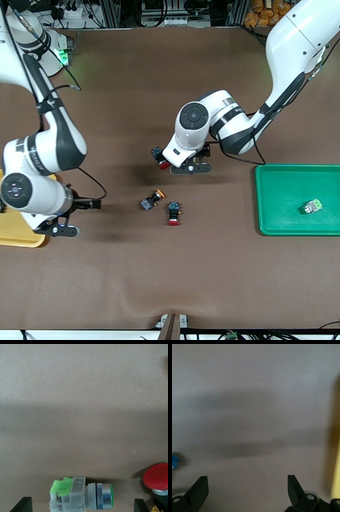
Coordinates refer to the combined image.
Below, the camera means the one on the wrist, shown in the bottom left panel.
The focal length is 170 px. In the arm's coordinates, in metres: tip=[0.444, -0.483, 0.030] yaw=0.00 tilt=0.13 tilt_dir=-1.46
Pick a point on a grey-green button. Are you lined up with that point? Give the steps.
Grey-green button: at (79, 497)
Going straight down, the gripper lands at: (83, 507)
Gap right in the image ≈ -0.004 m
Gap up in the image ≈ 0.010 m
Image right, in the arm's axes = (cos(yaw), sin(yaw)) = (cos(0.00), sin(0.00)) = (1.000, 0.000)
Image up, in the arm's axes = (-sin(yaw), cos(yaw)) = (0.000, 1.000)
Move = gap right × image right + gap up × image up = -0.004 × (1.000, 0.000) + 0.010 × (0.000, 1.000) = (-0.004, 0.010) m
Goal = tip + move = (0.444, -0.483) + (-0.004, 0.010) = (0.440, -0.473) m
Length of the move = √((-0.004)² + 0.010²) = 0.011 m
Lined up (within 0.02 m)? 0.011 < 0.02, so yes
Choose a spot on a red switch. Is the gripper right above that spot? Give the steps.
Red switch: at (164, 484)
Going straight down, the gripper lands at: (83, 507)
Gap right in the image ≈ 0.079 m
Gap up in the image ≈ 0.020 m
Image right, in the arm's axes = (cos(yaw), sin(yaw)) = (cos(0.00), sin(0.00)) = (1.000, 0.000)
Image up, in the arm's axes = (-sin(yaw), cos(yaw)) = (0.000, 1.000)
Move = gap right × image right + gap up × image up = 0.079 × (1.000, 0.000) + 0.020 × (0.000, 1.000) = (0.079, 0.020) m
Goal = tip + move = (0.444, -0.483) + (0.079, 0.020) = (0.523, -0.463) m
Length of the move = √(0.079² + 0.020²) = 0.081 m
Lined up (within 0.02 m)? 0.081 ≥ 0.02, so no
